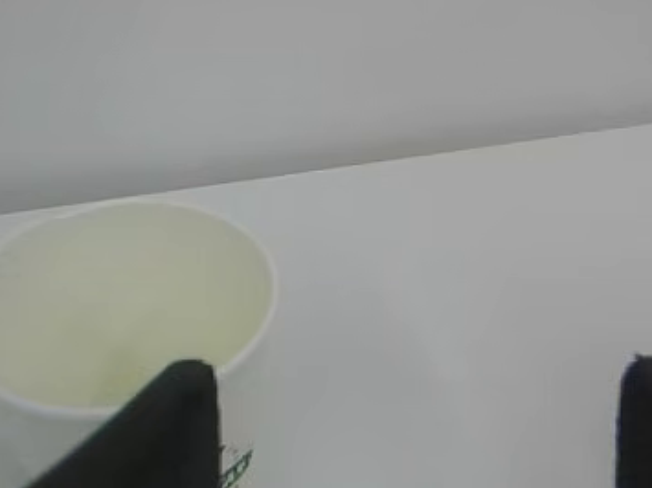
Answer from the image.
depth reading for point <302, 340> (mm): 409
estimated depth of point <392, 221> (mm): 475
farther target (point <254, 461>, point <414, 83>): point <414, 83>
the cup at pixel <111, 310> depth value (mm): 314
